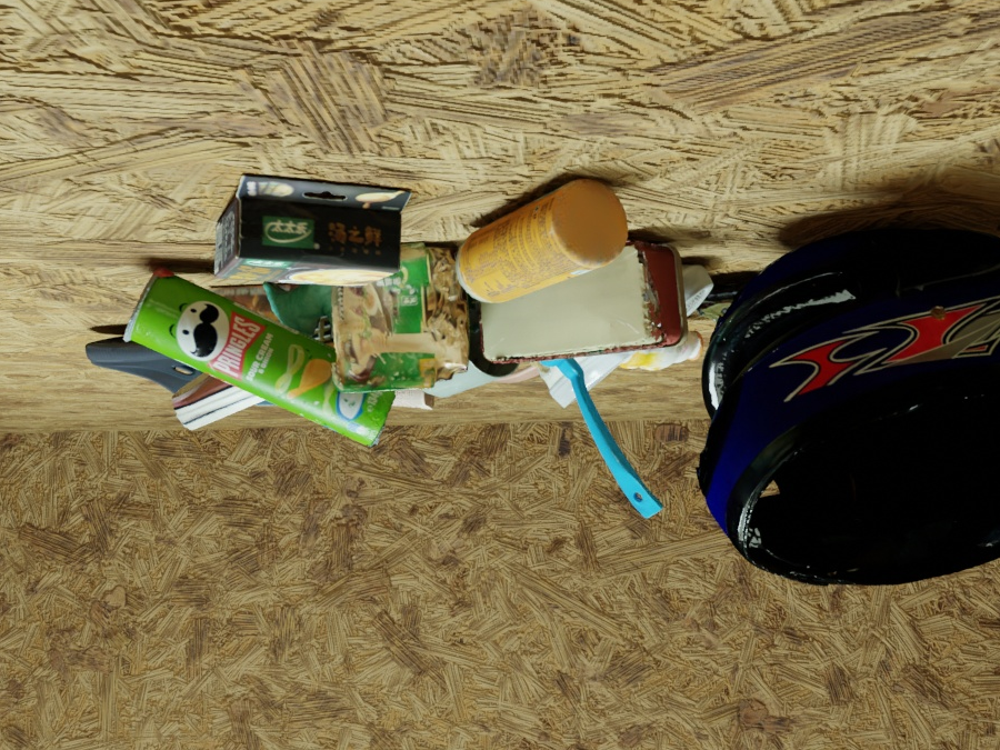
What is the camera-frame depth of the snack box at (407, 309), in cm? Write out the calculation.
Edges: (405, 244), (404, 389)
Real span across the view ≈ 12.3 cm
Apparent span = √((405 - 404)² + (389 - 244)²) = 145 px
Focal length ≈ 1020 px
Distance from the camera = focal length · real span / apparent span = 1020 · 12.3 / 145 = 86.5 cm
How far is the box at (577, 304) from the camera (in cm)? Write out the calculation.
Edges: (480, 312), (683, 291)
Real span across the view ≈ 16.8 cm
Apparent span = √((683 - 480)² + (312 - 291)²) = 204 px
Distance from the camera = focal length · real span / apparent span = 1020 · 16.8 / 204 = 84.0 cm
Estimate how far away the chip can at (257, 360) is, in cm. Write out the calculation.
Edges: (139, 300), (390, 412)
Real span across the view ≈ 24.1 cm
Apparent span = √((390 - 139)² + (412 - 300)²) = 275 px
Distance from the camera = focal length · real span / apparent span = 1020 · 24.1 / 275 = 89.4 cm
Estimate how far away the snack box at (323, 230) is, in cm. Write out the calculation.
Edges: (216, 225), (400, 240)
Real span across the view ≈ 12.8 cm
Apparent span = √((400 - 216)² + (240 - 225)²) = 185 px
Distance from the camera = focal length · real span / apparent span = 1020 · 12.8 / 185 = 70.6 cm
